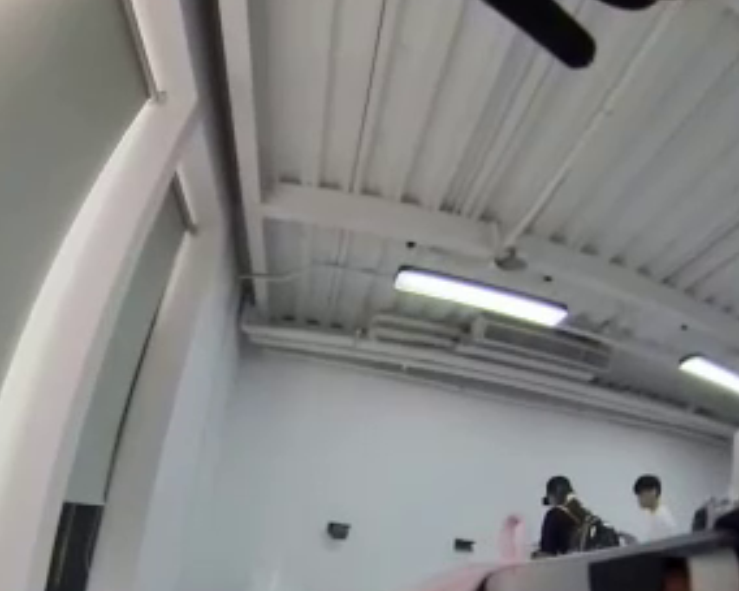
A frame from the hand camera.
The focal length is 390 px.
point (355, 423) vs point (76, 272), which is further away
=> point (355, 423)
point (297, 423) vs point (461, 230), which is further away
=> point (297, 423)
point (550, 206) vs point (326, 100), which is further away
=> point (550, 206)
Estimate, in the real 3D scene, the distance from point (451, 381) to point (297, 423). Report lengths in centimeters.
=> 143 centimetres
Give me the depth of point (451, 381). Report lengths in centimeters.
=> 351 centimetres
How far are point (550, 206) and point (76, 272) from each other? Report lengths in centimeters.
=> 229 centimetres
Please compute the straight-line distance between point (355, 423) and point (461, 230). Report lengths in centimeters.
=> 177 centimetres
